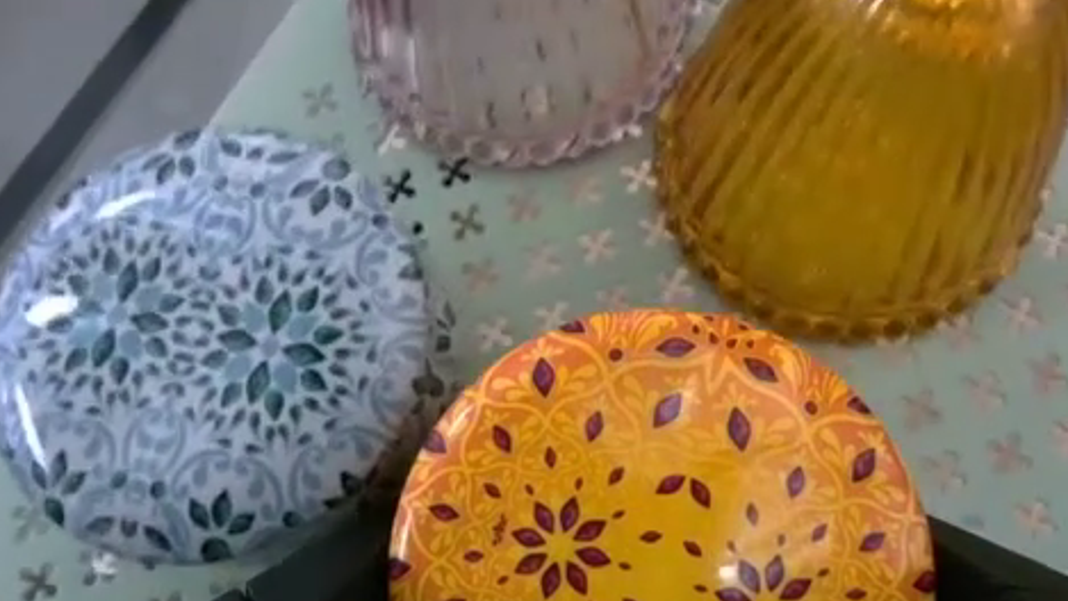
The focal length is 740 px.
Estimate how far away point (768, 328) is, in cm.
13.4
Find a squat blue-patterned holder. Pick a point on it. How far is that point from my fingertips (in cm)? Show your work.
Where the fingertips would meet: at (648, 529), depth ~ 11.0 cm
Squat blue-patterned holder: at (222, 328), depth ~ 9.7 cm
Ahead = object depth - fingertip depth = 9.7 - 11.0 = -1.3 cm
Right of the fingertips ~ -5.8 cm
Down from the fingertips ~ -2.9 cm
Total distance = sqrt(ahead**2 + right**2 + down**2) = sqrt((-1.3)**2 + (-5.8)**2 + (-2.9)**2) = 6.6 cm
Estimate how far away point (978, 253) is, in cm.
12.0
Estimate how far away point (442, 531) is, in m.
0.08
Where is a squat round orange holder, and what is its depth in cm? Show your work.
Location: (661, 554)
Opposite edges: (390, 557), (930, 557)
Size in pixels = 930 - 390 = 540 px
True size ~ 6.0 cm
Distance = focal length * true size / size in pixels = 740 * 6.0 / 540 = 8.2 cm
